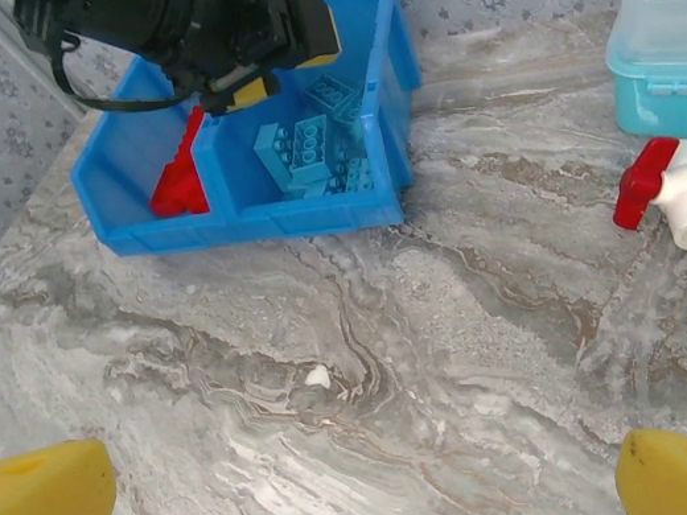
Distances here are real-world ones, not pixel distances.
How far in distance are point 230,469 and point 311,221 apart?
0.676 ft

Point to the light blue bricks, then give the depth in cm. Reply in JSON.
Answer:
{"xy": [312, 152], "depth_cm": 46.7}

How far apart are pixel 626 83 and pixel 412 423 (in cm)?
29.3

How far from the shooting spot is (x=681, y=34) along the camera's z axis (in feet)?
1.08

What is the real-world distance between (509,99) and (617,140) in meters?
0.11

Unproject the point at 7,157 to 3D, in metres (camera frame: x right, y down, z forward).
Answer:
(-0.490, -0.145, 0.764)

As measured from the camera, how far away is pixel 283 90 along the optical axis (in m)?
0.56

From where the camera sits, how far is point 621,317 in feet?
1.12

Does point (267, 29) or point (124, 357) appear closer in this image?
point (267, 29)

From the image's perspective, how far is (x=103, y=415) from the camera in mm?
462

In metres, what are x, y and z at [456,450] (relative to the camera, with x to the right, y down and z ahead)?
(0.074, 0.127, 0.333)

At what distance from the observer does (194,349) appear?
1.528ft

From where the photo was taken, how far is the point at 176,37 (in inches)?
12.16

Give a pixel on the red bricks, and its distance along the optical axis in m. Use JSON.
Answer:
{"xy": [180, 178], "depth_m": 0.576}

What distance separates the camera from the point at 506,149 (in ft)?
1.50

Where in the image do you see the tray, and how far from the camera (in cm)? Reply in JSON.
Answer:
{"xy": [239, 221], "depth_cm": 45.5}

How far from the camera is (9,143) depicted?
0.77 metres

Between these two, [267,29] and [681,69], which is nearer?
[267,29]

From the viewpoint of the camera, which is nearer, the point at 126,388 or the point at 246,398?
the point at 246,398

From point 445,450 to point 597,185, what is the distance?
9.40 inches
